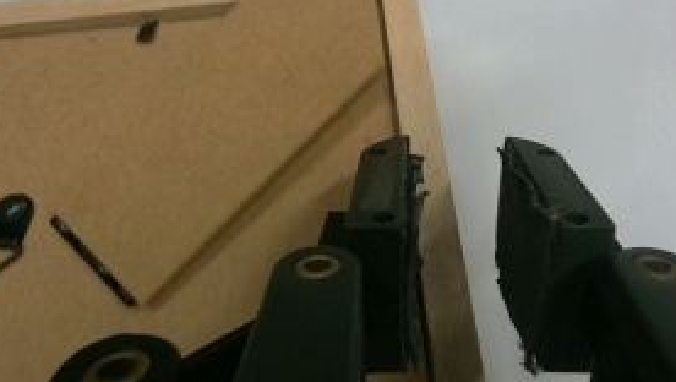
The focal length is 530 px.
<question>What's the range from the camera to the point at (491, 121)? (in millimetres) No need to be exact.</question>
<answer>Roughly 147 mm.</answer>
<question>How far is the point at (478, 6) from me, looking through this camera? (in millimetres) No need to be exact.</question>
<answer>The point at (478, 6) sits about 164 mm away.</answer>
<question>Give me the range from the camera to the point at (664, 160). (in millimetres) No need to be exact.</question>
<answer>135 mm, roughly.</answer>
